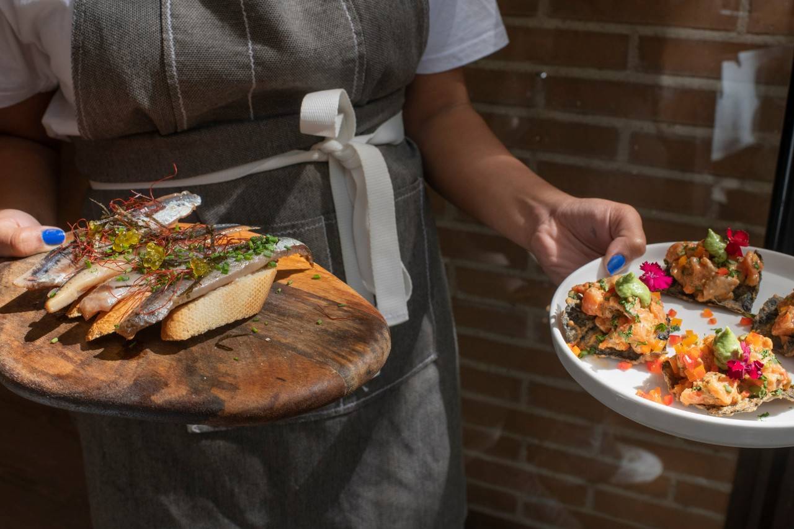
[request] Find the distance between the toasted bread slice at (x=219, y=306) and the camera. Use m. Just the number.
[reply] 0.671
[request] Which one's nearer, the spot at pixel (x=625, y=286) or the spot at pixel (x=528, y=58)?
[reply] spot at pixel (x=625, y=286)
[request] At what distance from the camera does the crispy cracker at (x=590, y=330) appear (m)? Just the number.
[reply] 0.728
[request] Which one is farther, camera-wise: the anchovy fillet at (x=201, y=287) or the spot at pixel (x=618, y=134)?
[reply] spot at pixel (x=618, y=134)
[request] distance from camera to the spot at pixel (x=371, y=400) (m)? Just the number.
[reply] 0.861
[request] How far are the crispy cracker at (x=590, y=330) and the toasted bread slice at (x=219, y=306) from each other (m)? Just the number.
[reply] 0.250
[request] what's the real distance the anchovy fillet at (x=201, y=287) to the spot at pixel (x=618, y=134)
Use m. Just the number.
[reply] 0.461
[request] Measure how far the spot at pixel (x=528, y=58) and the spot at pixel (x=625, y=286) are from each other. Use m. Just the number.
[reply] 0.333
